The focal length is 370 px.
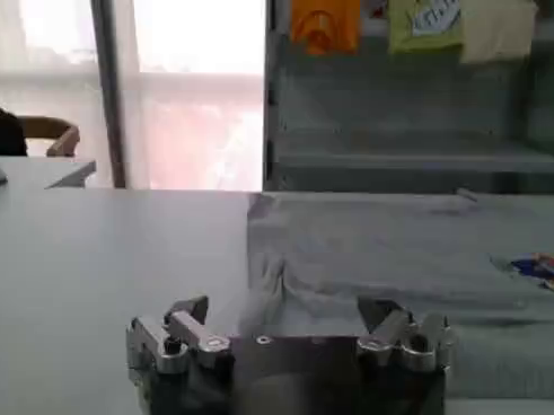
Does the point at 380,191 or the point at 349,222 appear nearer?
the point at 349,222

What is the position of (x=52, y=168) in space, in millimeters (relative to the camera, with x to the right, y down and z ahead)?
(-411, -71, 662)

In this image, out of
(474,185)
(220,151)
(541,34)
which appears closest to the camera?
(541,34)

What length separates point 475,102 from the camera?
56.50 inches

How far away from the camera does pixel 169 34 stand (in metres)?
1.525

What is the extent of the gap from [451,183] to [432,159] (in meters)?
0.470

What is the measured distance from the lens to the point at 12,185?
1.873 feet

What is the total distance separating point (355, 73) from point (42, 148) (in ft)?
4.583

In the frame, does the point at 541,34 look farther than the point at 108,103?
No

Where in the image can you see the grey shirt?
(407, 259)

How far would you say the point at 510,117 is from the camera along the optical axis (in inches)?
56.47

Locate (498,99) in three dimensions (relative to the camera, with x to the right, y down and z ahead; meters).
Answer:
(0.831, -0.405, 1.432)

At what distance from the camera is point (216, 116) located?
5.323 feet

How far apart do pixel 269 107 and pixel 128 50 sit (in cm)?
68.9

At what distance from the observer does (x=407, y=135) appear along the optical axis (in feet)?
4.494

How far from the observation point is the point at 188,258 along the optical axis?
0.374 meters

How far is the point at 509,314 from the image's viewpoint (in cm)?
30.1

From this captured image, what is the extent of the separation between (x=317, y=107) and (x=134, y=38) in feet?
2.710
